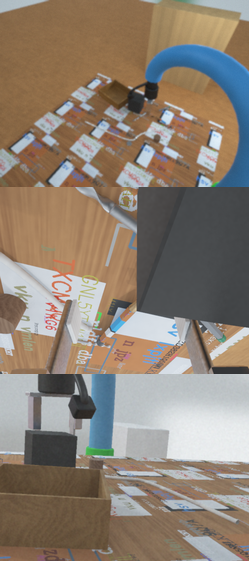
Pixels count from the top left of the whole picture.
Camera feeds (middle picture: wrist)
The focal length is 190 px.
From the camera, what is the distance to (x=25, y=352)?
296 mm

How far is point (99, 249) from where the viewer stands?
15.7 cm

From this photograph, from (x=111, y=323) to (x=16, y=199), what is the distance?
157 millimetres

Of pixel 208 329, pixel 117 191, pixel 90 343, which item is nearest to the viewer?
pixel 117 191

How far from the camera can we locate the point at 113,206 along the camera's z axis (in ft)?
0.41

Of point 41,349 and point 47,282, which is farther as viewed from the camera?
point 41,349

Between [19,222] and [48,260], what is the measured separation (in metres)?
0.04

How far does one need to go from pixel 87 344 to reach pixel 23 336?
0.09 meters

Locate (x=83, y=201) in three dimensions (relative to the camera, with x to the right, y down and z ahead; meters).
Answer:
(-0.028, -0.054, 0.131)

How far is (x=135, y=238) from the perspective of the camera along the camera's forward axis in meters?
0.15

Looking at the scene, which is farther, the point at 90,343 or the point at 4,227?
the point at 90,343

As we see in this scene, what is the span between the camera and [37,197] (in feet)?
0.43

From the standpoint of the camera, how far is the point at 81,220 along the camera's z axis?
0.14 metres

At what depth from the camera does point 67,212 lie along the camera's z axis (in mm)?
137

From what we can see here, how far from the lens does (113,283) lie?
0.18 meters

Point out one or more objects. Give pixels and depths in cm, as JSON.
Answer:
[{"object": "cylinder", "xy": [10, 312], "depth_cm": 19.2}, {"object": "pencil", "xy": [117, 324], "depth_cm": 21.3}]

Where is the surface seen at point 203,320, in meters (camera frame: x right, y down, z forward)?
(0.023, 0.012, 0.057)

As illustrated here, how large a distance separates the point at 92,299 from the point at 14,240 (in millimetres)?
89
